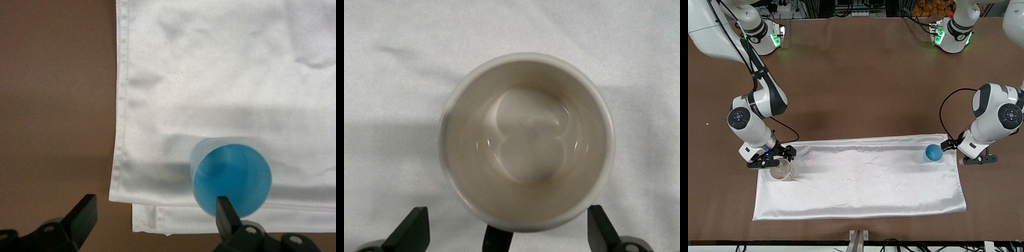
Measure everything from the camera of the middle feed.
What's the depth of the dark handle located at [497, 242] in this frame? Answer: around 0.175 metres
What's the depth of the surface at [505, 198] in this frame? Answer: around 0.190 metres
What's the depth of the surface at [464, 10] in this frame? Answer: around 0.233 metres
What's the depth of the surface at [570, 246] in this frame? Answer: around 0.216 metres
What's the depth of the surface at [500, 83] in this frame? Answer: around 0.209 metres
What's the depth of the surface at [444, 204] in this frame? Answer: around 0.232 metres
